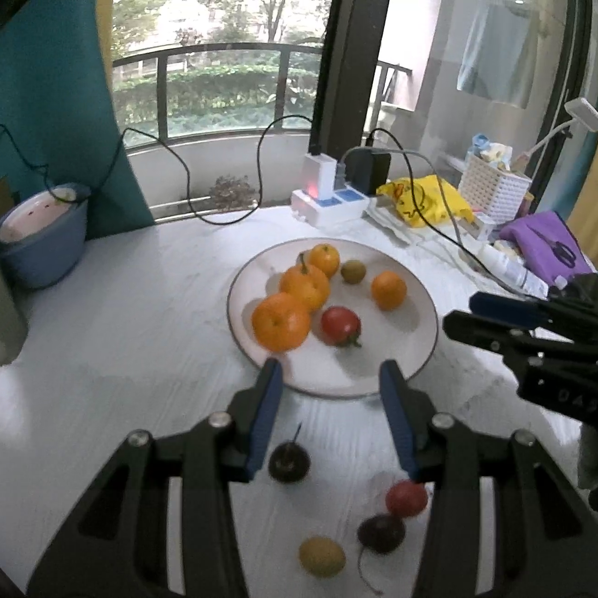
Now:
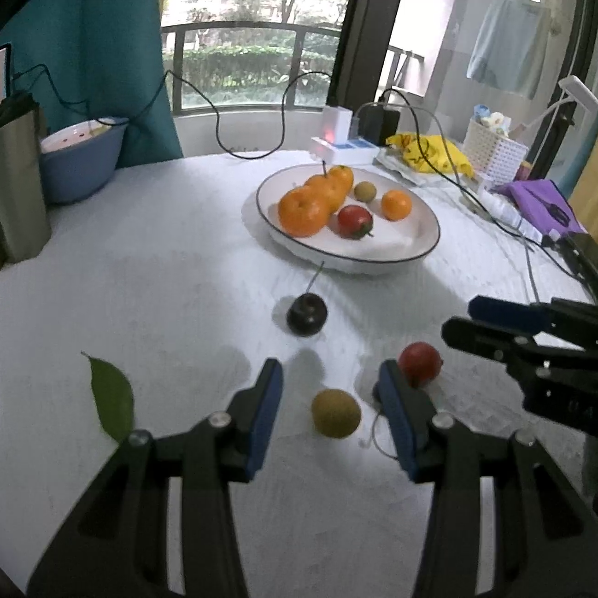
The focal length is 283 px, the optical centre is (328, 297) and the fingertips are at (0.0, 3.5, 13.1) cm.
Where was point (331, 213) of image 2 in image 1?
[313, 315]
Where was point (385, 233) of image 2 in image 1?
[376, 333]
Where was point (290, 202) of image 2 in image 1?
[264, 321]
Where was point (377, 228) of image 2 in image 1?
[366, 329]
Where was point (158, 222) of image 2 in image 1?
[130, 326]
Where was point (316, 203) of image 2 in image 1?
[294, 317]
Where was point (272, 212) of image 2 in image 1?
[247, 321]
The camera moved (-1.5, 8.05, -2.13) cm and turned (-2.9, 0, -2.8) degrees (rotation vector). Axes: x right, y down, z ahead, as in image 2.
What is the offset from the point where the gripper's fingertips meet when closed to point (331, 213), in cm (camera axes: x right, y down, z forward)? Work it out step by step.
In image 1: (313, 315)
Lens distortion: small
Without the rotation = (313, 315) rotated by (2.9, 0, 2.8) degrees = (313, 300)
Parallax in y = 300 − 213 = 87 px
Pixels from centre = 300 − 297 = 3 px
Depth = (focal length × move down − pixels from centre × move ahead) ÷ parallax = (283 × 8.05 − 3 × (-2.13)) ÷ 87 = (2278.15 − (-6.39)) ÷ 87 = 2284.54 ÷ 87 = 26.3 cm
Right of the camera ≈ 0.3 cm
Down from the camera ≈ -8.0 cm
From the fingertips = (right, down, depth) − fingertips = (0.3, -8.0, 26.3) − (0.0, 3.5, 13.1) = (0.3, -11.5, 13.2) cm
Would the fingertips close on that exact spot? no
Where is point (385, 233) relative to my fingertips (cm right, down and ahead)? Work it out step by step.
In image 1: (376, 333)
Lens distortion: small
Without the rotation = (376, 333) rotated by (2.9, 0, 2.8) degrees = (374, 321)
Parallax in y = 321 − 233 = 88 px
Pixels from centre = 321 − 297 = 24 px
Depth = (focal length × move down − pixels from centre × move ahead) ÷ parallax = (283 × 8.05 − 24 × (-2.13)) ÷ 88 = (2278.15 − (-51.12)) ÷ 88 = 2329.27 ÷ 88 = 26.5 cm
Right of the camera ≈ 5.5 cm
Down from the camera ≈ -6.1 cm
From the fingertips = (right, down, depth) − fingertips = (5.5, -6.1, 26.5) − (0.0, 3.5, 13.1) = (5.5, -9.6, 13.4) cm
Would the fingertips close on that exact spot? no
